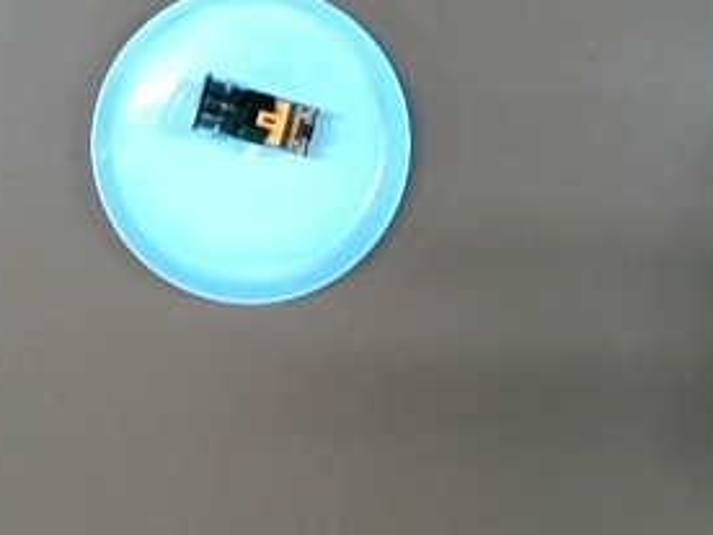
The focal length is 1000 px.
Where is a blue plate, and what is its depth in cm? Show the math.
Location: (161, 195)
Edge pixels: (91, 143), (412, 143)
Apparent size = 412 − 91 = 321 px
Physical size ≈ 18.7 cm
Distance = focal length × physical size ÷ apparent size = 1000 × 18.7 ÷ 321 = 58.3 cm
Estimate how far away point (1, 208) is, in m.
0.61
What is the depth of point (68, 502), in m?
0.62
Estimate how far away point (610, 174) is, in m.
0.60
